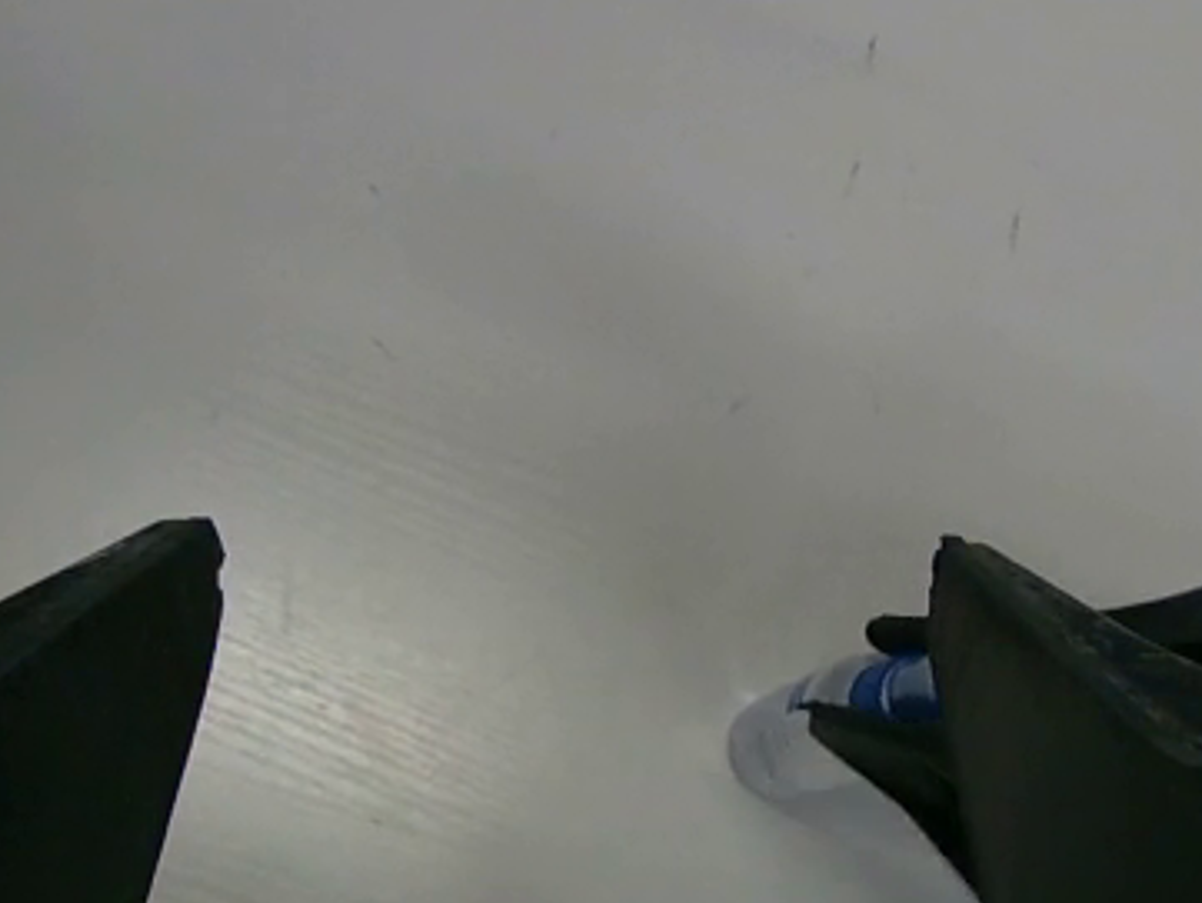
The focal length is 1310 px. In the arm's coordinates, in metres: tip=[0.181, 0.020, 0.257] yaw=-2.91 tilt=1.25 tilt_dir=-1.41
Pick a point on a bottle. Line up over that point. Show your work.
Bottle: pixel (777, 761)
Spot straight below the gripper: (415, 770)
Gap right in the image ≈ 0.099 m
Gap up in the image ≈ 0.003 m
Image right, in the arm's axes = (cos(yaw), sin(yaw)) = (cos(-2.91), sin(-2.91)) = (-0.973, -0.230)
Image up, in the arm's axes = (-sin(yaw), cos(yaw)) = (0.230, -0.973)
Move = gap right × image right + gap up × image up = 0.099 × (-0.973, -0.230) + 0.003 × (0.230, -0.973) = (-0.096, -0.026) m
Target = tip + move = (0.181, 0.020) + (-0.096, -0.026) = (0.085, -0.006) m
Distance to move = √((-0.096)² + (-0.026)²) = 0.099 m
Lined up already (within 0.02 m)? 0.099 ≥ 0.02, so no
